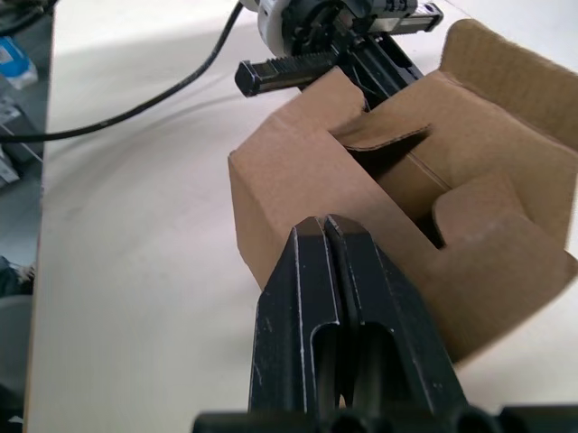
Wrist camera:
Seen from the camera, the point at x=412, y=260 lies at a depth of 4 inches.
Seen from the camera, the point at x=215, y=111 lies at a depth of 10 inches.
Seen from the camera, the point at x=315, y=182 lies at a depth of 4 inches.
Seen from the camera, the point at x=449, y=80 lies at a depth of 5 inches.
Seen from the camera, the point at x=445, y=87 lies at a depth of 5 inches.
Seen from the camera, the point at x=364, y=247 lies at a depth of 3 inches.
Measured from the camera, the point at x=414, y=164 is 5 inches away.
